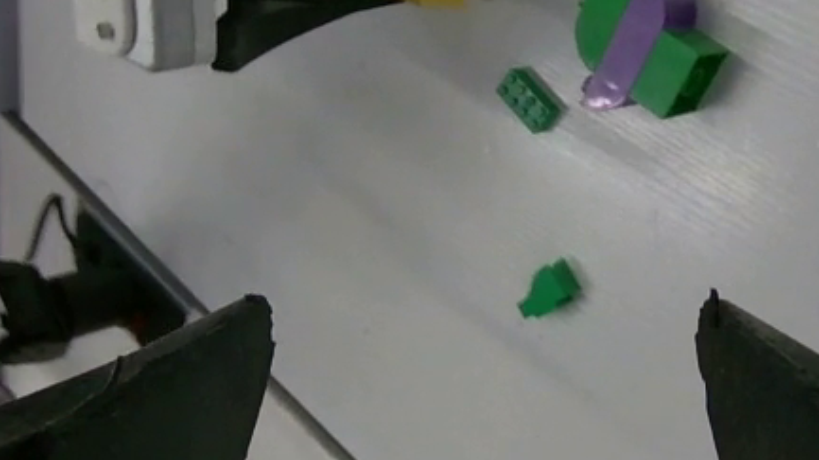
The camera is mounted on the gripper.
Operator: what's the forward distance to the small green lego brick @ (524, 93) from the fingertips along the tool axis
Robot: I'd say 20.9 centimeters.
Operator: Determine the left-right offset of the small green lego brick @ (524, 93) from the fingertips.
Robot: Should be 1.2 centimeters to the right.
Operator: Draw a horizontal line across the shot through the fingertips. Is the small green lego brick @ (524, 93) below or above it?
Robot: In the shot, the small green lego brick @ (524, 93) is above the fingertips.
